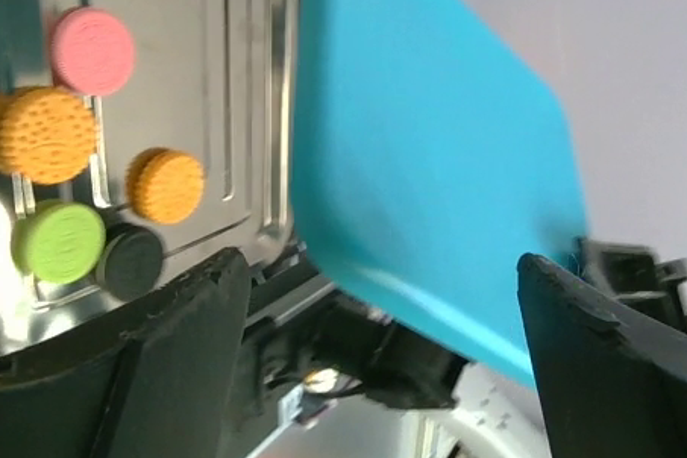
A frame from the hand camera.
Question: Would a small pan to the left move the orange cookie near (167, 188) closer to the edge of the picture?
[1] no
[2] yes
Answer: 1

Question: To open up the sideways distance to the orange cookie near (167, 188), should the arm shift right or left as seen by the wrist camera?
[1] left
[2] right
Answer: 2

